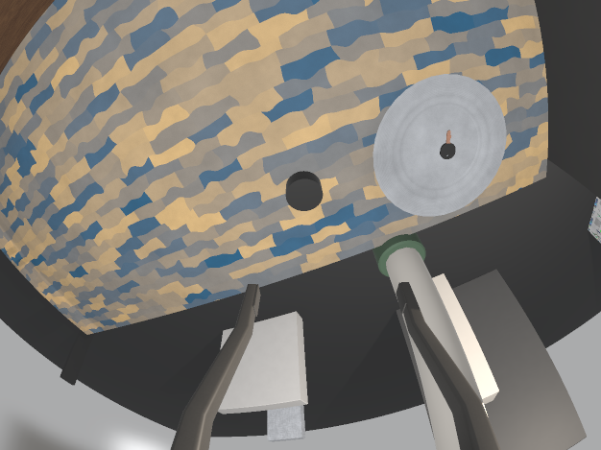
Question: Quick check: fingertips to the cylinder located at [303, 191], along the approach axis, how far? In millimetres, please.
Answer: 234 mm ahead.

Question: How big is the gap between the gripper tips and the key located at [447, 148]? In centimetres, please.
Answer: About 32.6 cm.

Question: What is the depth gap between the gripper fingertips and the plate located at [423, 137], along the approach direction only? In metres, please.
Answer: About 0.265 m.

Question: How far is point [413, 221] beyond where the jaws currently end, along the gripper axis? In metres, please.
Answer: Close to 0.271 m.

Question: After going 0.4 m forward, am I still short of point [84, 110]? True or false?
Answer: false

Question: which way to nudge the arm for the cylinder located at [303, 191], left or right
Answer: From what I can see, left.

